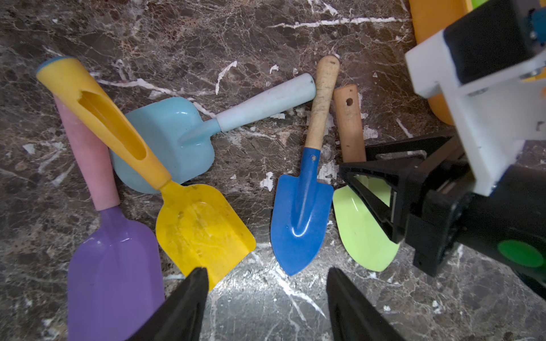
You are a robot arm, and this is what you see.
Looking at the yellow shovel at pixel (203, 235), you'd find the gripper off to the right in this shot.
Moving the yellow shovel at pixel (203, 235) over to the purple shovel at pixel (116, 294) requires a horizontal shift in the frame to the left.
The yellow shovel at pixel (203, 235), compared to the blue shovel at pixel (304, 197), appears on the left side in the image.
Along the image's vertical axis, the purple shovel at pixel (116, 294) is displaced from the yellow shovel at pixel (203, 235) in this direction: down.
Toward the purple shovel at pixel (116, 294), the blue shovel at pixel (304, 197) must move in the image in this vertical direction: down.
